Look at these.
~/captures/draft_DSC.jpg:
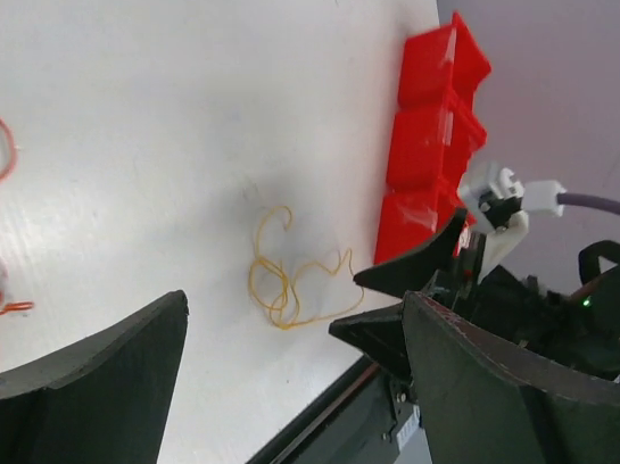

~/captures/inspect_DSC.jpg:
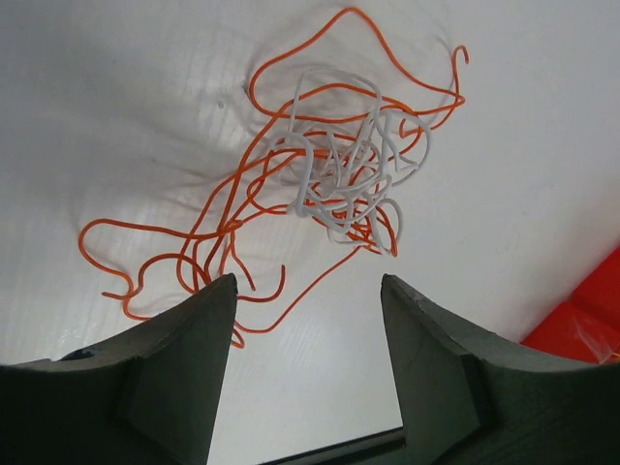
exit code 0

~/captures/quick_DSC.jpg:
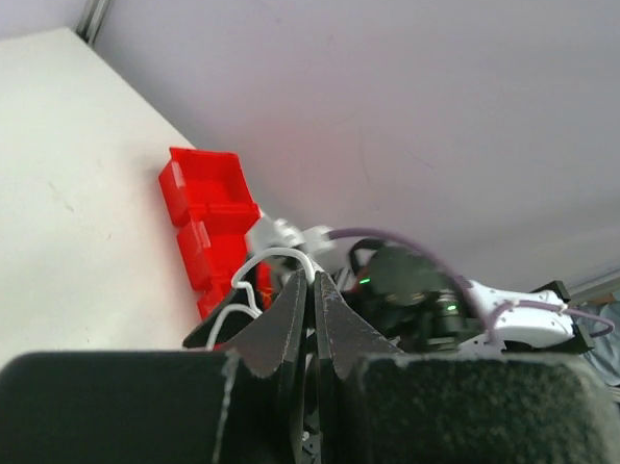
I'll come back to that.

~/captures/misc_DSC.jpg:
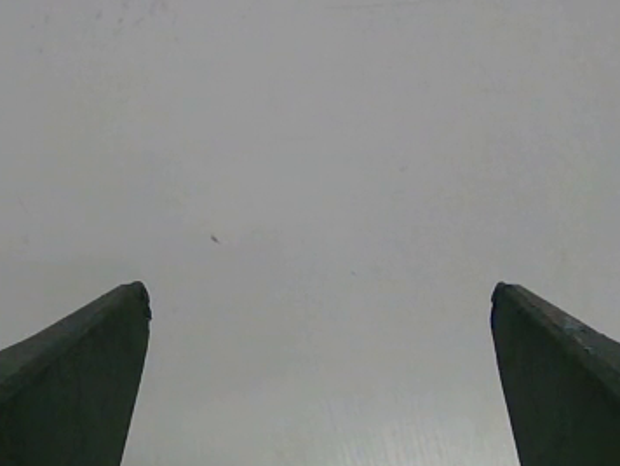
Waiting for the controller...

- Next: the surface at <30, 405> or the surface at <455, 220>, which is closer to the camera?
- the surface at <30, 405>
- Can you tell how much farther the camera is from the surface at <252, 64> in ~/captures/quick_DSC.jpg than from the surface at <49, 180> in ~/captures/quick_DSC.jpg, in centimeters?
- 15.3 cm
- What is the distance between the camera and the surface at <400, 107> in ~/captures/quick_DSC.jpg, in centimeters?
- 70.8 cm
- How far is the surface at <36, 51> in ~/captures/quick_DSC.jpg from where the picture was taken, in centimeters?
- 70.0 cm
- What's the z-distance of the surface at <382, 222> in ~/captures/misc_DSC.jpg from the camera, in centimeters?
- 44.1 cm
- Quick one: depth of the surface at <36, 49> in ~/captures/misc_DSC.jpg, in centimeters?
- 46.9 cm
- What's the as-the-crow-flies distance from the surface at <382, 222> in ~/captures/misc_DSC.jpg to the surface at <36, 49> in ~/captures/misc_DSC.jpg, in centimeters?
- 26.4 cm
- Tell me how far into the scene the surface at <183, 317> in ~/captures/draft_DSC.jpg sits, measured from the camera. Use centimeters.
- 14.3 cm
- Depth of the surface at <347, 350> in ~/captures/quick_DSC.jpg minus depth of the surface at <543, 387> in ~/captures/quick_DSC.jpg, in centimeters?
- 4.7 cm
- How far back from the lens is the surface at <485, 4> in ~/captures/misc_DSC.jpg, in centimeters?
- 52.1 cm
